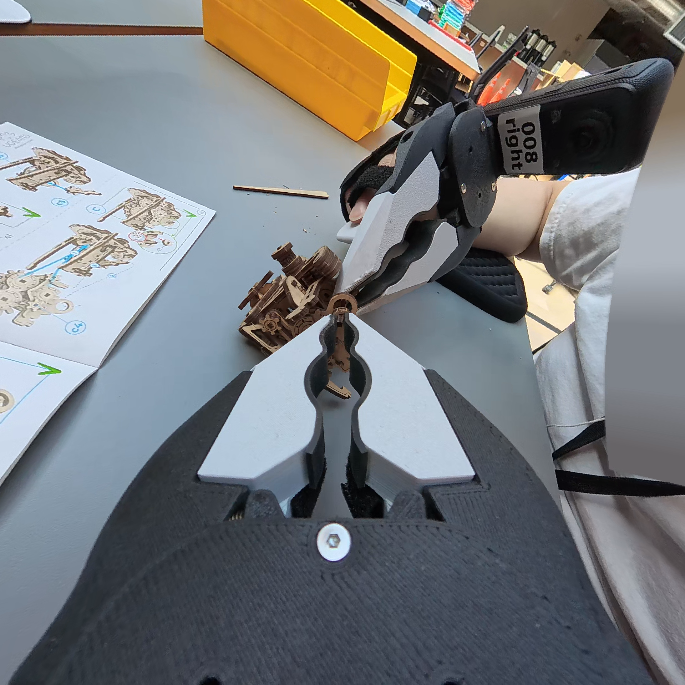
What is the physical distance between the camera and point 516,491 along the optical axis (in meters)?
0.061

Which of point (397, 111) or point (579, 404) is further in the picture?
point (397, 111)

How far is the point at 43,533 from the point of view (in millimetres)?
106

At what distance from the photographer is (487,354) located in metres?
0.284

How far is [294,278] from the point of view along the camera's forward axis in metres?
0.151

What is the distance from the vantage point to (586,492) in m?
0.218

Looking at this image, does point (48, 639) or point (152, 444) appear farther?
point (152, 444)

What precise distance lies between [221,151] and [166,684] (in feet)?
1.168

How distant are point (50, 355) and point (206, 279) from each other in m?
0.091

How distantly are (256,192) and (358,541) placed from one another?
297mm

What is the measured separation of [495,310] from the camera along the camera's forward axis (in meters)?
0.324

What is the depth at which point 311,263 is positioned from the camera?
0.494ft

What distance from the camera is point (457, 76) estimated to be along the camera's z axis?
2137 mm

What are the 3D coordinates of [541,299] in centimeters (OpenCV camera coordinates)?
(159.0, -34.6, 229.7)

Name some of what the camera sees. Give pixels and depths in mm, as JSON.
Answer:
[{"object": "grey table", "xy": [155, 122], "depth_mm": 269}, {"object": "small wooden wheel", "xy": [343, 302], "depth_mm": 155}, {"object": "small brown wooden model", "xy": [289, 296], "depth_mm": 146}, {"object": "loose wooden strip", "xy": [282, 191], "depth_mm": 286}, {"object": "yellow bin", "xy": [304, 55], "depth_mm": 389}, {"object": "open instruction booklet", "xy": [74, 259], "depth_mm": 165}]

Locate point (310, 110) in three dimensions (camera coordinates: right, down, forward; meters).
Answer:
(-0.049, -0.353, 0.437)

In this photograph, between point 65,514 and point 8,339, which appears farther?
point 8,339

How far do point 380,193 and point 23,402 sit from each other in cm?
19.0
